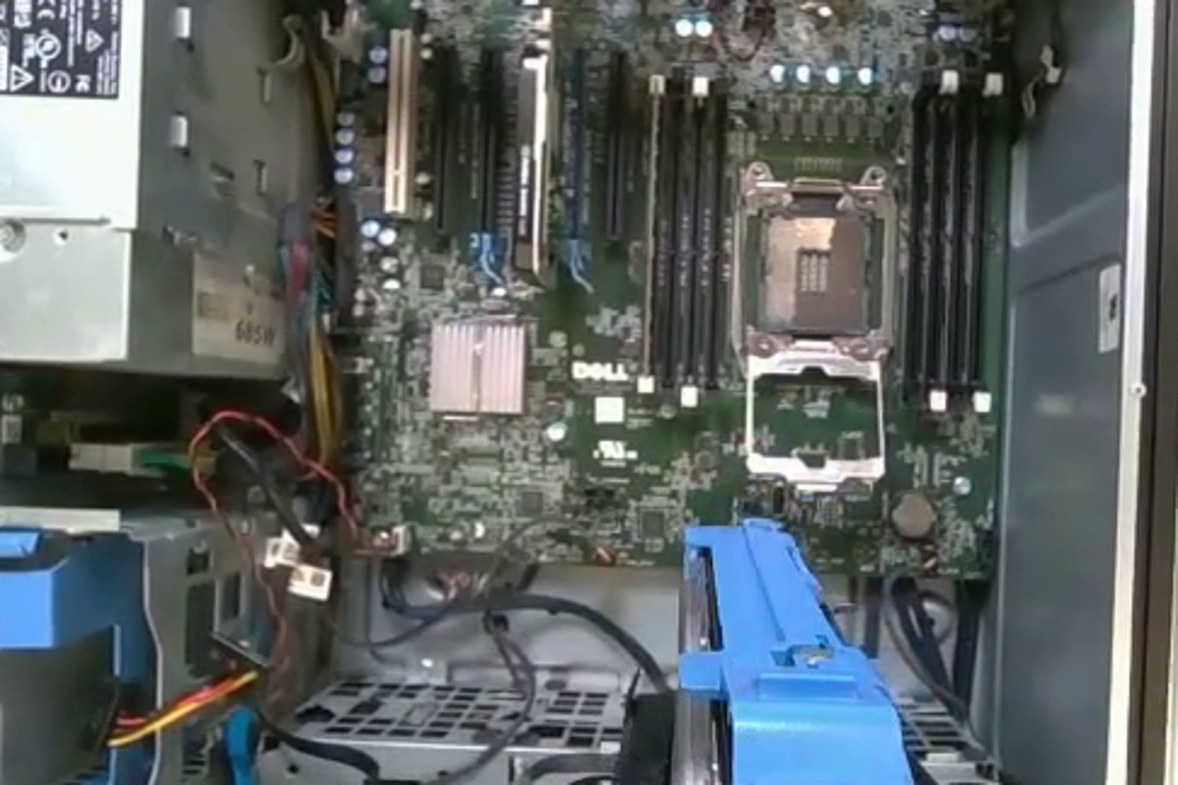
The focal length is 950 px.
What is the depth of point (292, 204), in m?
0.427
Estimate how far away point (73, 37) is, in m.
0.310
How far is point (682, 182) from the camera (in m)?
0.453
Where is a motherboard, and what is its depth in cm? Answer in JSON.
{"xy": [682, 207], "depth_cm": 45.4}
